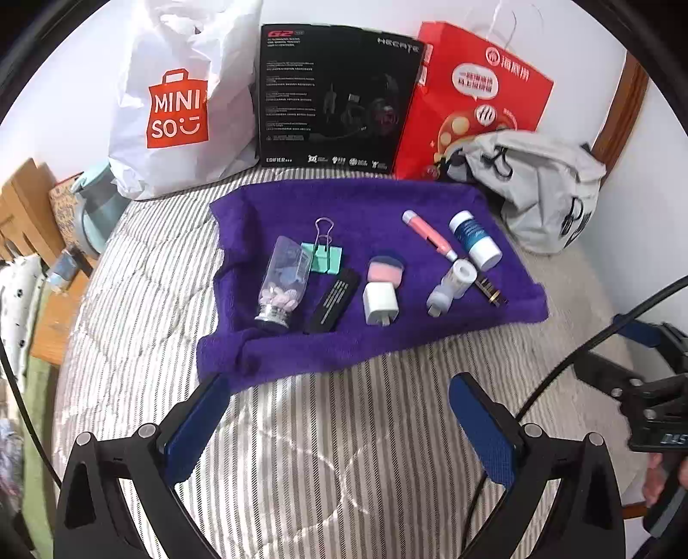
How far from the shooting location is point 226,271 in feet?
0.705

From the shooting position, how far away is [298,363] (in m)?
0.202

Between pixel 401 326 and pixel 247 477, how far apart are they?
0.174 metres

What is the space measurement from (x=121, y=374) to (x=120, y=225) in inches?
9.41

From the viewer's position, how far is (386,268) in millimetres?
255

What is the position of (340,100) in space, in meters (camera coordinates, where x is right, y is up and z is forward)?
(0.001, 0.268, 0.285)

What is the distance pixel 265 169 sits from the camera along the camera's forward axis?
0.370 metres

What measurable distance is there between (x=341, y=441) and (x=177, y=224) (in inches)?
12.59

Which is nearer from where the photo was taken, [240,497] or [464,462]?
[240,497]

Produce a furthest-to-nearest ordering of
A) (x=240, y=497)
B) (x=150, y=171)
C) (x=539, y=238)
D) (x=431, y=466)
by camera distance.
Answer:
(x=539, y=238), (x=150, y=171), (x=431, y=466), (x=240, y=497)

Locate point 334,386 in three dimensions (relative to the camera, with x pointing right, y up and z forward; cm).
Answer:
(-0.5, -7.3, 21.2)

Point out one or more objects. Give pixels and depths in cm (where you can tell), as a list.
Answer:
- white charger (379, 303): 22.5 cm
- clear pill bottle (282, 282)
- blue-white bottle (474, 241): 28.5 cm
- purple towel (378, 202): 33.0 cm
- pink jar (384, 271): 25.4 cm
- black box (336, 95): 27.8 cm

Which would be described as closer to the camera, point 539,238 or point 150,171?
point 150,171

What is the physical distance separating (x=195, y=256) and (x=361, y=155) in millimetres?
280

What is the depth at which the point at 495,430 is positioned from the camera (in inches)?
2.72

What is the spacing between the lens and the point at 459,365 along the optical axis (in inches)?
9.13

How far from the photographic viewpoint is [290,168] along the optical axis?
14.82 inches

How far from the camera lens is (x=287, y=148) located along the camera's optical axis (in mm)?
344
